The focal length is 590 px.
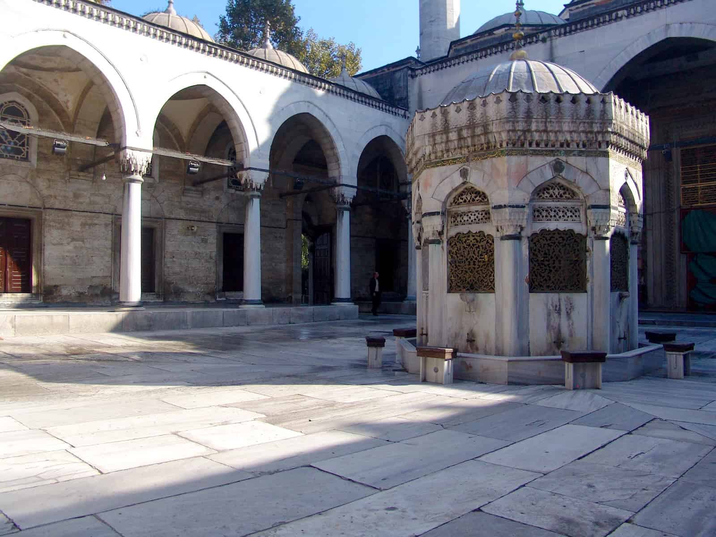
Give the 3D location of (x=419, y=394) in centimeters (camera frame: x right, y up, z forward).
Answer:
(57, -116, 542)

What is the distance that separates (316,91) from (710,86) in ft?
38.7

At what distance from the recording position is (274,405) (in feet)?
16.0

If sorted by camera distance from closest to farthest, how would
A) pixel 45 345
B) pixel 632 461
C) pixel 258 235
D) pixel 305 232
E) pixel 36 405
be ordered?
pixel 632 461 < pixel 36 405 < pixel 45 345 < pixel 258 235 < pixel 305 232

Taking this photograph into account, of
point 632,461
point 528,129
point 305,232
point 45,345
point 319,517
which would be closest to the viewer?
point 319,517

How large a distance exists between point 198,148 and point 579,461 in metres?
16.5

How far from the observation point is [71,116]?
49.4 ft

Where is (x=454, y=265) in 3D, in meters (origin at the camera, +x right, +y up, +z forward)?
(1.10, 0.03, 6.69)

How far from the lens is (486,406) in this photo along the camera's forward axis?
4867mm

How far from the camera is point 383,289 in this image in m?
23.7

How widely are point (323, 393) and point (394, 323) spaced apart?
33.3 ft

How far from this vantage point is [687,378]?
6.57m

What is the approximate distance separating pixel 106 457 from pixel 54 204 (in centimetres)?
1327

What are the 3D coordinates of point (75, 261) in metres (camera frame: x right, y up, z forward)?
(-7.25, 0.18, 15.06)

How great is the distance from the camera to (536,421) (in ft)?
14.1

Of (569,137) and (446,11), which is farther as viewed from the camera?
(446,11)

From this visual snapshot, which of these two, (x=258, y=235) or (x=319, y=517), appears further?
(x=258, y=235)

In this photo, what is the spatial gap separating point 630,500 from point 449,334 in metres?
3.89

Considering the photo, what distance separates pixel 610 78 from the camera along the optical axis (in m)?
15.8

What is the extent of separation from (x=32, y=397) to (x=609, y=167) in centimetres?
607

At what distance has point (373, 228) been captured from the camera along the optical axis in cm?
2355

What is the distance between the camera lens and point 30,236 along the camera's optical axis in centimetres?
1445

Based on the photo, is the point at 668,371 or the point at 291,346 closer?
the point at 668,371
